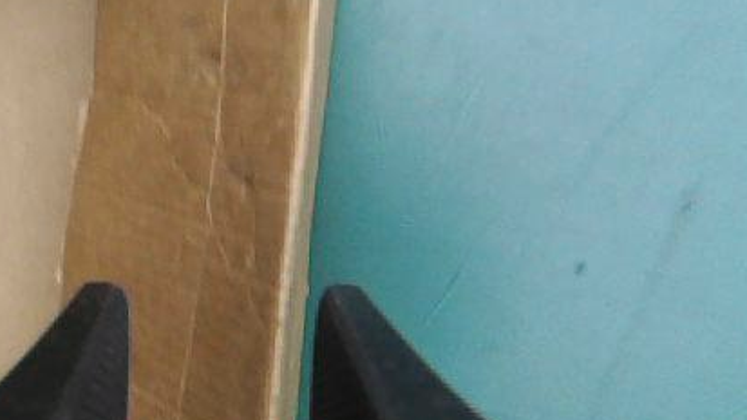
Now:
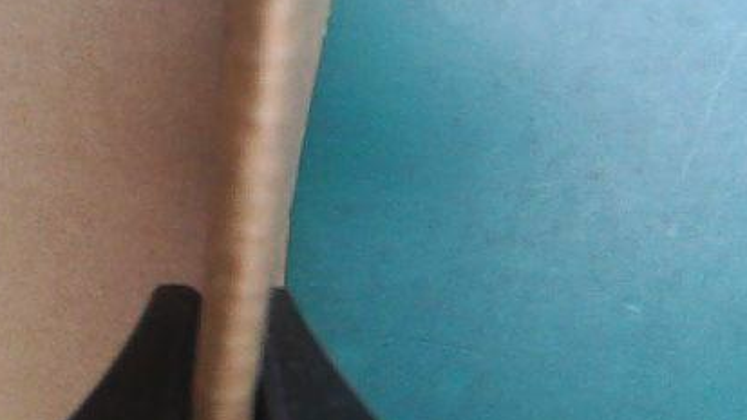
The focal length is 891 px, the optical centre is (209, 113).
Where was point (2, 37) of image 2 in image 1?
out of view
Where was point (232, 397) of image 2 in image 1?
moved
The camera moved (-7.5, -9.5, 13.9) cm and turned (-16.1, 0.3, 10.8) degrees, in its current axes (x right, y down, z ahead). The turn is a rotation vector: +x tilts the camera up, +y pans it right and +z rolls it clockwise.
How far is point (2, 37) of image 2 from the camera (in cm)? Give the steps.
Same point in image 1: out of view, so can't triangulate
Depth by eye: about 17.2 cm
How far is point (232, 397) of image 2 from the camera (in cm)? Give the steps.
Same point in image 1: it moved, so can't triangulate
Depth by eye: about 9.5 cm
